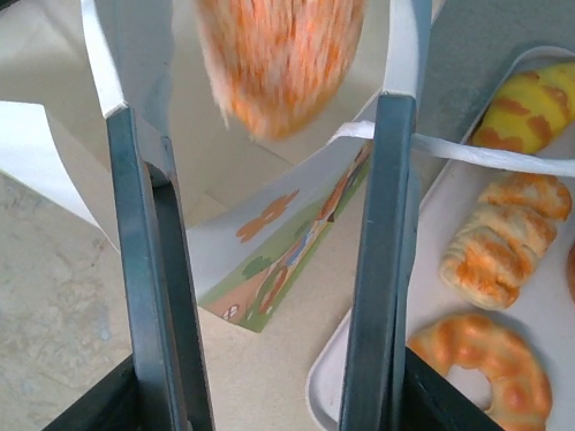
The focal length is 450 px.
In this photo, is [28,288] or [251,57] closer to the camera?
[251,57]

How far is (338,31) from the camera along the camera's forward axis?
0.431 ft

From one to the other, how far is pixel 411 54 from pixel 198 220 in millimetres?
315

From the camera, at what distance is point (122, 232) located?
0.280 feet

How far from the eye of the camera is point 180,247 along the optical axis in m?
0.099

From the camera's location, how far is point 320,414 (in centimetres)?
34.2

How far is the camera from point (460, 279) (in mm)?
329

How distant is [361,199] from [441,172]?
0.234 feet

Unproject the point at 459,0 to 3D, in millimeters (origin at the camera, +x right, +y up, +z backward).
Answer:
(166, 208, -443)

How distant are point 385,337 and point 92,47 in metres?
0.088

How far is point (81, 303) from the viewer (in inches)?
14.90

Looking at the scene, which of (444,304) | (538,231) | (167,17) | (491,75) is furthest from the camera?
(491,75)

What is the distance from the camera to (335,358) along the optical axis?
35.3 cm

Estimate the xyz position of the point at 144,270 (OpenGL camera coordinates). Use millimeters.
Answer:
(-27, -10, -82)

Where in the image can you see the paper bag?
(275, 232)

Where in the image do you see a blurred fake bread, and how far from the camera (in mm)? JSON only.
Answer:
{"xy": [281, 23], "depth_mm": 129}

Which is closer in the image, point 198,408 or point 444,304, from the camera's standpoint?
point 198,408

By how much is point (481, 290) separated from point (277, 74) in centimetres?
25.6

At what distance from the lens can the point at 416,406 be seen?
0.246ft
